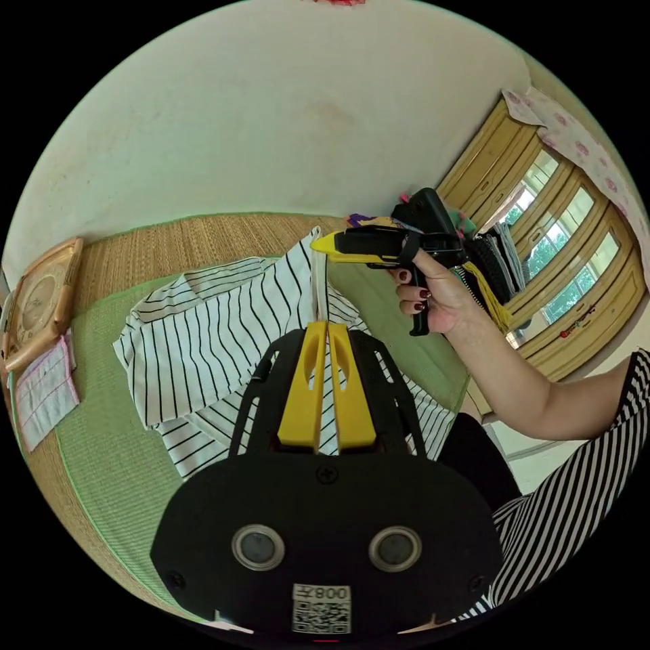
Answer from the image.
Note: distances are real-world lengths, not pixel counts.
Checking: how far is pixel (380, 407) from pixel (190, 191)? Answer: 872 millimetres
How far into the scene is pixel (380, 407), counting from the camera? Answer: 73 millimetres
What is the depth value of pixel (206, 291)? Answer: 454 millimetres
